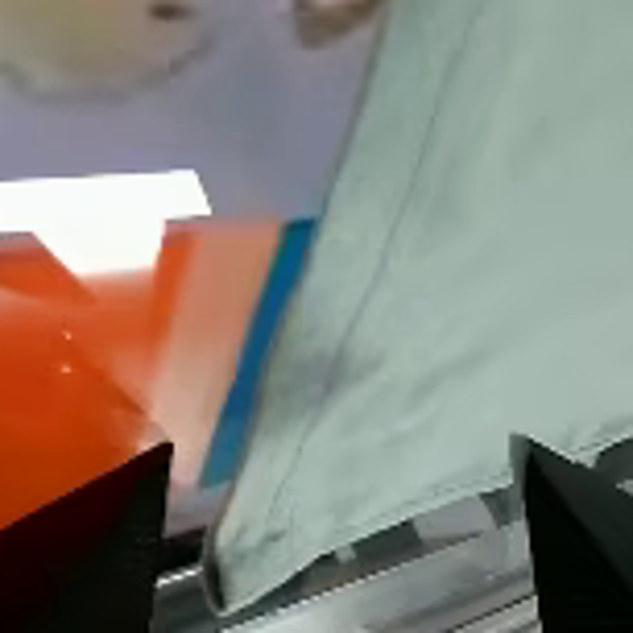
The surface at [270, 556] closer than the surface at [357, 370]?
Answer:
no
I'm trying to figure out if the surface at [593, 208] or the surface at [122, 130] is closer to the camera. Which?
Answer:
the surface at [122, 130]
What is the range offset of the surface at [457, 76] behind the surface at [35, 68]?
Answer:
about 1.7 inches
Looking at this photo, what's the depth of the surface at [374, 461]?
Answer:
about 10.8 inches
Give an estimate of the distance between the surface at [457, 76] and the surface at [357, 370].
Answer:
about 3.2 inches
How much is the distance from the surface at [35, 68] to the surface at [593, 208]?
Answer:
about 5.7 inches
